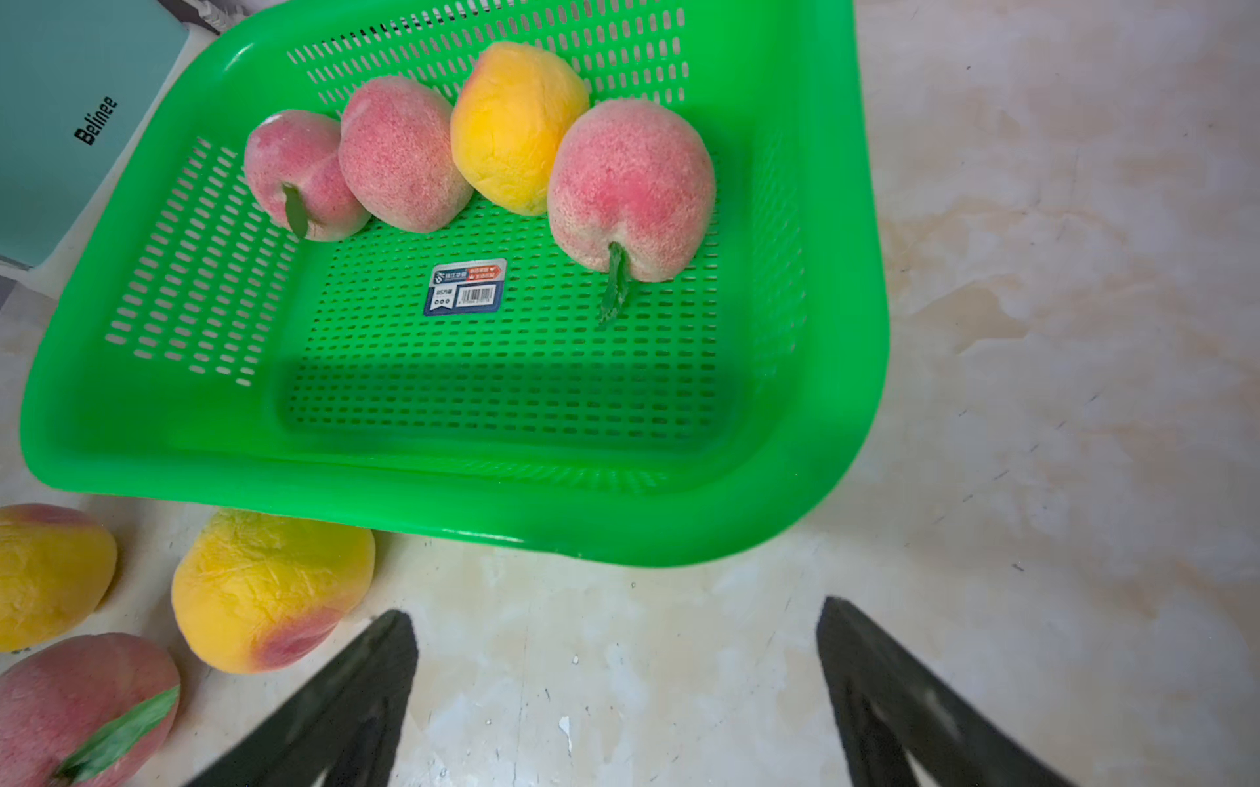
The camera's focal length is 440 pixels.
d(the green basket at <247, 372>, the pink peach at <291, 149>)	13.6 centimetres
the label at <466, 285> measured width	3.4 centimetres
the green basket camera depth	28.9 centimetres
